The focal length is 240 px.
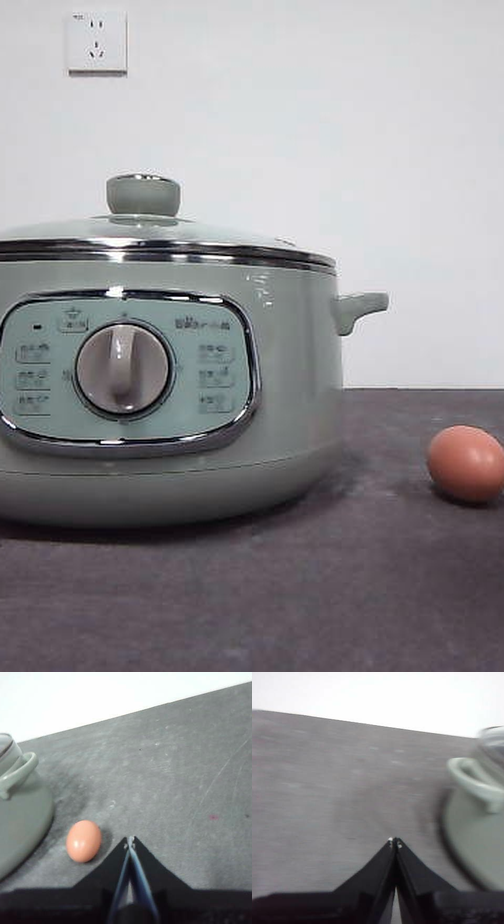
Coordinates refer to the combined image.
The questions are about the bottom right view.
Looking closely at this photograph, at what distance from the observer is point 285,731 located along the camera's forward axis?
57.3 cm

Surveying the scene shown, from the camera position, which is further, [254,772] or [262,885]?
[254,772]

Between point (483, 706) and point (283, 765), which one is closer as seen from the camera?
point (283, 765)

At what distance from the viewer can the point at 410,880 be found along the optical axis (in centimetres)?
8.6

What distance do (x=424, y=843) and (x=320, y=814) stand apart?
0.146m

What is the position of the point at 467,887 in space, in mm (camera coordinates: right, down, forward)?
(99, 100, 260)

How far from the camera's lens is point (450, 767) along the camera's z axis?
231 millimetres

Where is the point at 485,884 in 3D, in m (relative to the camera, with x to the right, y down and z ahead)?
(0.114, 0.093, 0.248)

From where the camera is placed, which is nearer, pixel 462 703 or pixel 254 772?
pixel 254 772

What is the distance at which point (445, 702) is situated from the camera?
70.3 centimetres

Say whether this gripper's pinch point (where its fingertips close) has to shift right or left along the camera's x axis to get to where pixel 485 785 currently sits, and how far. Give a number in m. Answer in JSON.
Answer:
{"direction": "right", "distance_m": 0.086}

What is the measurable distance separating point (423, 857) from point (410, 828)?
2.13 inches

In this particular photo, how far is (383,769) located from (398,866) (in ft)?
1.246

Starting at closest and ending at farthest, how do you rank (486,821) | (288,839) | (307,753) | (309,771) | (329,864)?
1. (486,821)
2. (329,864)
3. (288,839)
4. (309,771)
5. (307,753)

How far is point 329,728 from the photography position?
64.4cm

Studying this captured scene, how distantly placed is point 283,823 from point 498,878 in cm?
25.4

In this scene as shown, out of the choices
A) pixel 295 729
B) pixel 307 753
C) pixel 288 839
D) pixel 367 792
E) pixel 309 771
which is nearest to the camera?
pixel 288 839

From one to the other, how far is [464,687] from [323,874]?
666mm

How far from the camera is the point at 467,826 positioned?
0.821 ft

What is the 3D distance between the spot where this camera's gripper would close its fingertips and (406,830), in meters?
0.198

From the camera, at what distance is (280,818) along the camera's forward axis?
31.5cm

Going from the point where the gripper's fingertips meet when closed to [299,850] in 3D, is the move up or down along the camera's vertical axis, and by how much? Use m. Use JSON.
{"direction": "down", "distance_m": 0.031}

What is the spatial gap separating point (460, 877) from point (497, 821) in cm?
9.0

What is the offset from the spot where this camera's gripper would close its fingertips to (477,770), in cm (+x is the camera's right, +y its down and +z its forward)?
(9.2, -5.5, 10.6)

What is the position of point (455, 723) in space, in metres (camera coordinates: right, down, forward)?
(0.244, -0.235, 0.740)

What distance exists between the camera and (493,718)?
73.6cm

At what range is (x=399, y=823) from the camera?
13.30 inches
